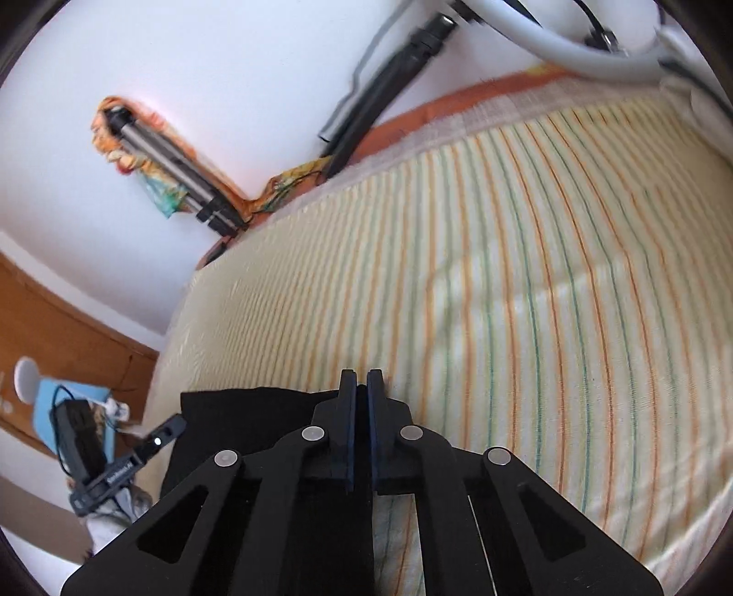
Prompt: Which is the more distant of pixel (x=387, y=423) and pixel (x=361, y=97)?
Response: pixel (x=361, y=97)

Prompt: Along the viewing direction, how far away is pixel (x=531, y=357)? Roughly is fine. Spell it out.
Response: ninety millimetres

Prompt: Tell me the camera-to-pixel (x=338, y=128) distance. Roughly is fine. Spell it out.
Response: two hundred fifty-nine millimetres

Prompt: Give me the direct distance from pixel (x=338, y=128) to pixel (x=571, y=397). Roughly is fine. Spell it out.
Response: three hundred two millimetres

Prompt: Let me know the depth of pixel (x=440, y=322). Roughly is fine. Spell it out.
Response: one hundred twenty-two millimetres

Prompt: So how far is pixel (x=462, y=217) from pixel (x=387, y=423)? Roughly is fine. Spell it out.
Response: one hundred eleven millimetres

